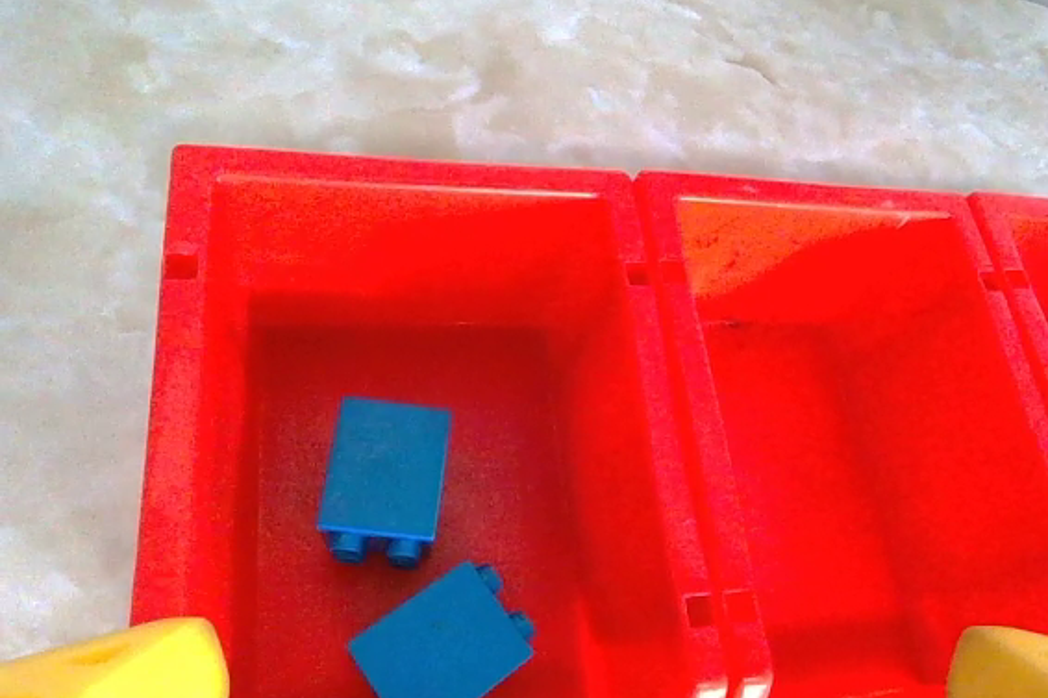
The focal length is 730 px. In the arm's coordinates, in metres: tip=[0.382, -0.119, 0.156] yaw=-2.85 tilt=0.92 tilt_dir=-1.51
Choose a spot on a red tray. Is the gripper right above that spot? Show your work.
Red tray: at (474, 291)
Spot straight below the gripper: (460, 695)
Offset right in the picture ~ -0.003 m
Offset up in the picture ~ 0.124 m
Picture right, in the arm's axes = (cos(yaw), sin(yaw)) = (cos(-2.85), sin(-2.85)) = (-0.958, -0.287)
Picture up, in the arm's axes = (-sin(yaw), cos(yaw)) = (0.287, -0.958)
Move = offset right * picture right + offset up * picture up = -0.003 * (-0.958, -0.287) + 0.124 * (0.287, -0.958) = (0.038, -0.118) m
Goal = tip + move = (0.382, -0.119) + (0.038, -0.118) = (0.420, -0.237) m
Length of the move = sqrt(0.038**2 + (-0.118)**2) = 0.124 m
Lined up (within 0.02 m)? 0.124 >= 0.02, so no
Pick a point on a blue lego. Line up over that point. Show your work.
Blue lego: at (450, 643)
Spot straight below the gripper: (460, 695)
Offset right in the picture ~ -0.004 m
Offset up in the picture ~ 0.013 m
Picture right, in the arm's axes = (cos(yaw), sin(yaw)) = (cos(-2.85), sin(-2.85)) = (-0.958, -0.287)
Picture up, in the arm's axes = (-sin(yaw), cos(yaw)) = (0.287, -0.958)
Move = offset right * picture right + offset up * picture up = -0.004 * (-0.958, -0.287) + 0.013 * (0.287, -0.958) = (0.008, -0.011) m
Goal = tip + move = (0.382, -0.119) + (0.008, -0.011) = (0.390, -0.130) m
Length of the move = sqrt(0.008**2 + (-0.011)**2) = 0.014 m
Lined up to begin with (within 0.02 m)? 0.014 < 0.02, so yes
